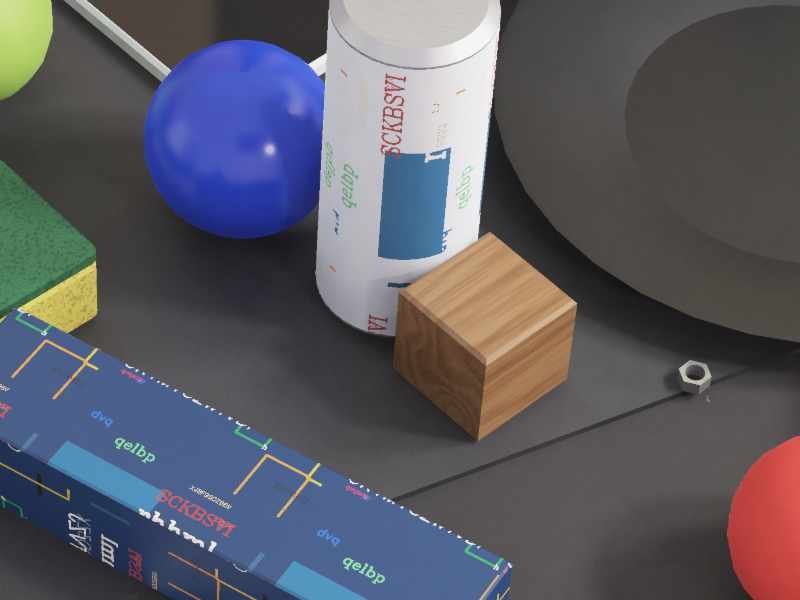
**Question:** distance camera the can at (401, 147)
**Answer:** Estimated at 103.6 cm.

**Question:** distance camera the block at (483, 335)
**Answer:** Estimated at 105.9 cm.

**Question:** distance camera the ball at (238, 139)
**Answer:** Estimated at 108.6 cm.

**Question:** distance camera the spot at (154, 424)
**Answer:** Estimated at 103.3 cm.

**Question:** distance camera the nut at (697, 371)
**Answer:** Estimated at 110.4 cm.

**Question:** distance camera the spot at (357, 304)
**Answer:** Estimated at 109.7 cm.

